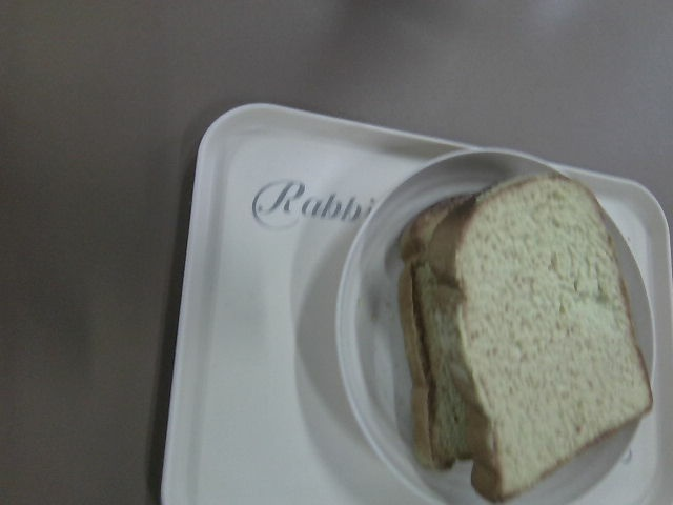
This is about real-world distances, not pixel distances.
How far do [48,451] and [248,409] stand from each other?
92 mm

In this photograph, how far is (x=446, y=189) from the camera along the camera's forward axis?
0.288 m

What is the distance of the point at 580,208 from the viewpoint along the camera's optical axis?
0.267m

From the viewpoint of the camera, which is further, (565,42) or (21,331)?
(565,42)

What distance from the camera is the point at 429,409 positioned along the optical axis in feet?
0.825

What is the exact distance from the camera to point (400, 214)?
0.279m

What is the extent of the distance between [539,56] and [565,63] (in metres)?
0.025

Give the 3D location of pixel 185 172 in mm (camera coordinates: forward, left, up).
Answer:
(263, 81, 44)

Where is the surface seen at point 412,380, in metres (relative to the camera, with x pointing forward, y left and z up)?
(0.263, -0.041, -0.068)

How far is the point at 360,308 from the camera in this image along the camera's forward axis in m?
0.267

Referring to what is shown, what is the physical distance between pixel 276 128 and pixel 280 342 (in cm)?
11.8

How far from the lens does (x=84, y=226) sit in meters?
0.243

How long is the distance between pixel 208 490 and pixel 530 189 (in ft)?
0.725

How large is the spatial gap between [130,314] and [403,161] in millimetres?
178

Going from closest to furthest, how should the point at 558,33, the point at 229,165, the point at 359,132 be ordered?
the point at 229,165
the point at 359,132
the point at 558,33

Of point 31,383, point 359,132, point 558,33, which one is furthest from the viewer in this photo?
point 558,33

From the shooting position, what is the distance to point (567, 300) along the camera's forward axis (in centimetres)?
25.7

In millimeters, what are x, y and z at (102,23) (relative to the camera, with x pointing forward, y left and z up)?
(258, 124, 122)

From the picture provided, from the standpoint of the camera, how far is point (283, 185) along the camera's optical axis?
10.73 inches

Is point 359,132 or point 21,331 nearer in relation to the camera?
point 21,331

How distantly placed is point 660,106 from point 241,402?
409mm

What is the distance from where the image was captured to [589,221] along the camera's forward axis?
0.269 m

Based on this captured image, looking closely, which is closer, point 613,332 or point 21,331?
point 21,331
